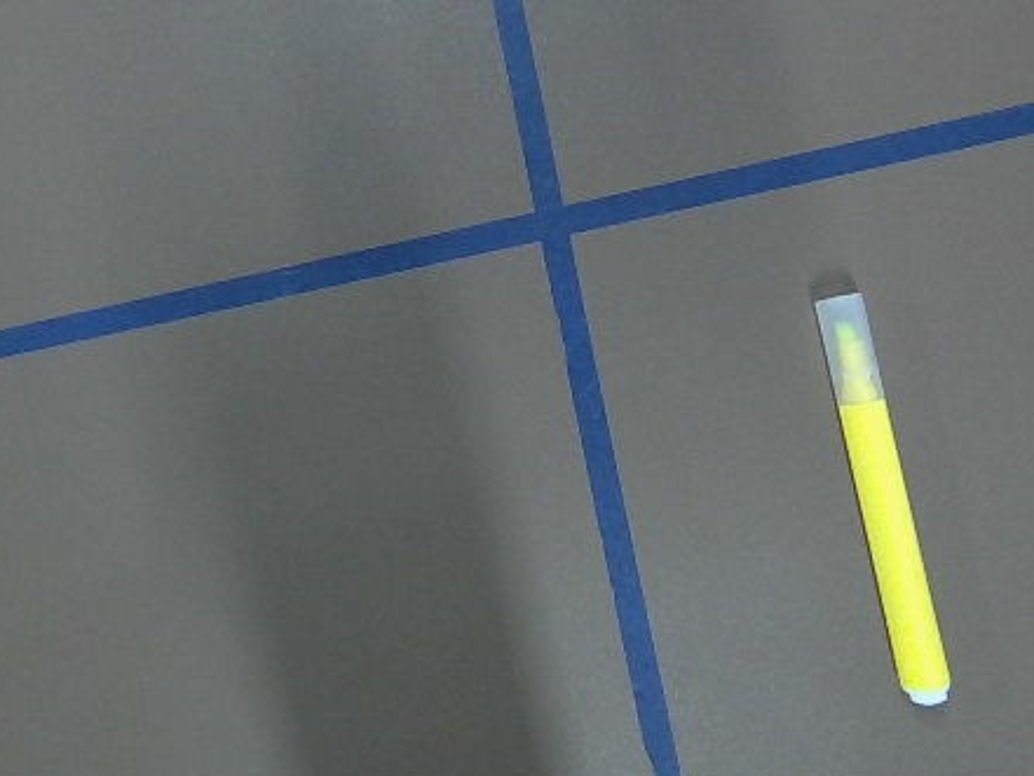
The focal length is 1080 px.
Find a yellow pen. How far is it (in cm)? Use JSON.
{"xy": [915, 636], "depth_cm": 34.8}
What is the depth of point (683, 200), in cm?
36.7
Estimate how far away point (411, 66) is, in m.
0.377
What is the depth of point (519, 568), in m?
0.370
